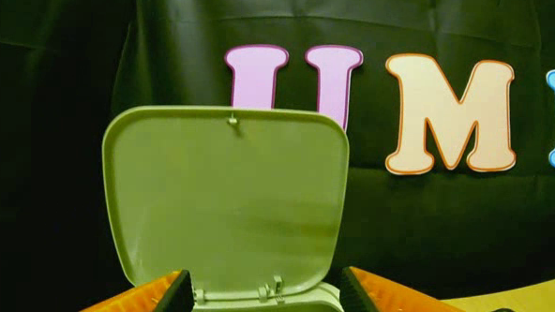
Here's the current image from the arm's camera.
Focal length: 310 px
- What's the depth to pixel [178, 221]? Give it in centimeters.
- 22.3 centimeters
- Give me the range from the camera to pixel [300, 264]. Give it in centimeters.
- 25.7 centimeters
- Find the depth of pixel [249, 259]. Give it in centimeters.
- 24.7 centimeters
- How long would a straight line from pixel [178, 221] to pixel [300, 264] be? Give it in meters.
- 0.118 meters
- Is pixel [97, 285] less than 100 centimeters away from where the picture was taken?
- yes
